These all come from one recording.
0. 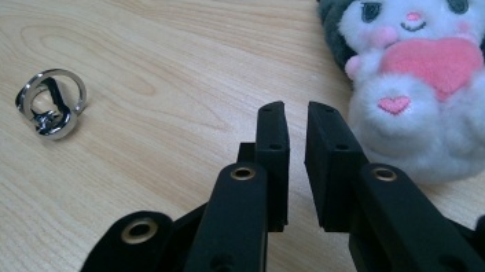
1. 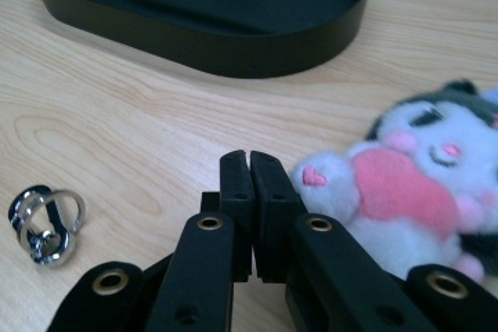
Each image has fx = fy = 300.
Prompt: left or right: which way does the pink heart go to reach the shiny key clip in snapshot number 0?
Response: left

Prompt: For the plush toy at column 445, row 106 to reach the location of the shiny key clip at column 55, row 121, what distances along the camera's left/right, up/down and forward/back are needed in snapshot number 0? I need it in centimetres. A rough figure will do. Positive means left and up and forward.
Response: 16, -1, 6

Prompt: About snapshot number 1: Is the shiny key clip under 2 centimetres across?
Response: No

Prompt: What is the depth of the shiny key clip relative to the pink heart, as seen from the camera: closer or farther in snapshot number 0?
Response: farther

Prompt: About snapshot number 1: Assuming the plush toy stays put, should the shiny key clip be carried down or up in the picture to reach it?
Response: up

